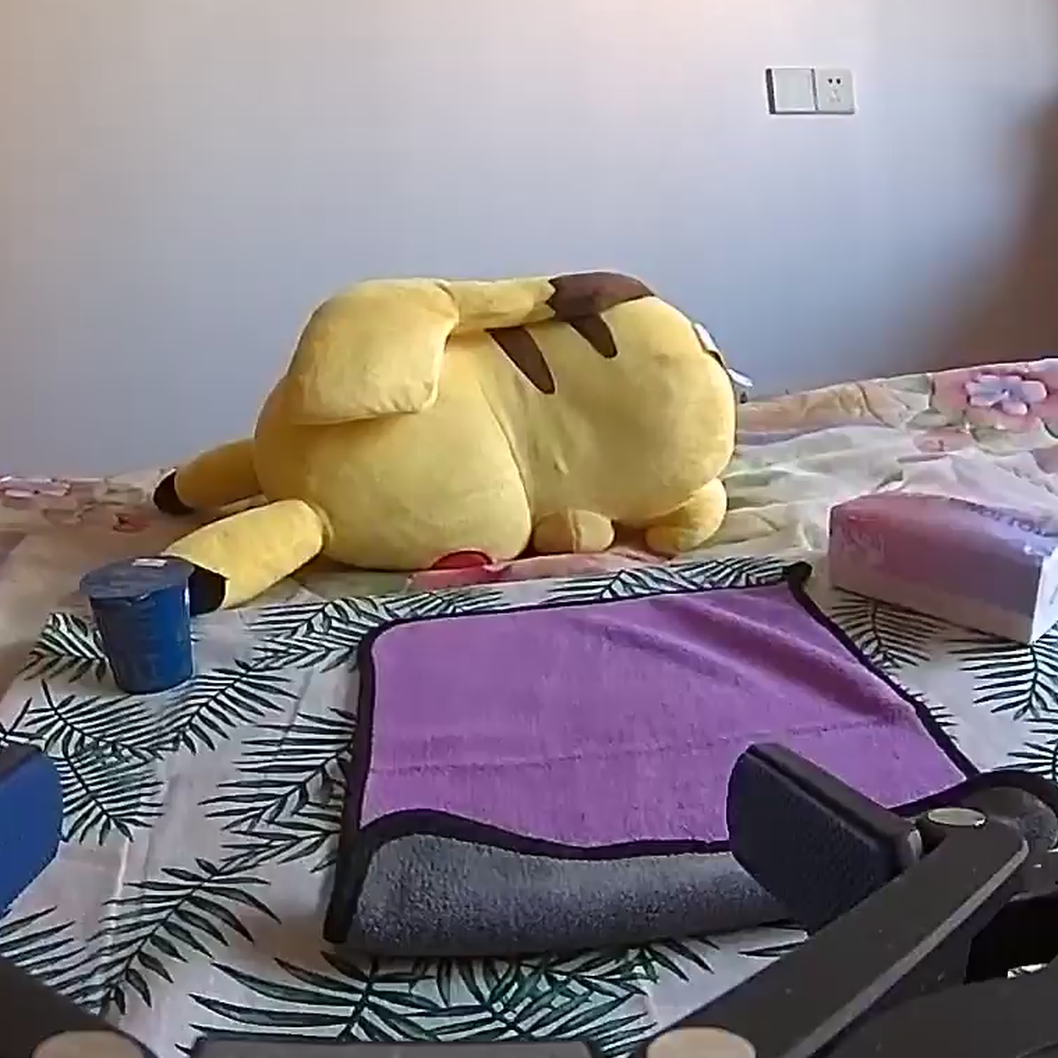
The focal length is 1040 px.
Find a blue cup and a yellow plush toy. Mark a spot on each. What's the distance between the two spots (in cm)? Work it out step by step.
Blue cup: at (142, 622), depth ≈ 58.0 cm
Yellow plush toy: at (491, 441), depth ≈ 78.8 cm
Difference across the image ≈ 24.6 cm
Depth difference = 78.8 − 58.0 = 20.8 cm
Straight-line distance = √(difference across the image² + depth difference²) = √(24.6² + 20.8²) = 32.2 cm
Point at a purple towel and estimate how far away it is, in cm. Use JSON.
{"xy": [616, 706], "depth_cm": 52.3}
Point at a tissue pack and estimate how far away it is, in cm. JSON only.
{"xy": [958, 559], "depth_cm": 55.9}
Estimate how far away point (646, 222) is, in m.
1.74
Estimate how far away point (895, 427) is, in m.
1.03
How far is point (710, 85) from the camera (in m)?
1.67
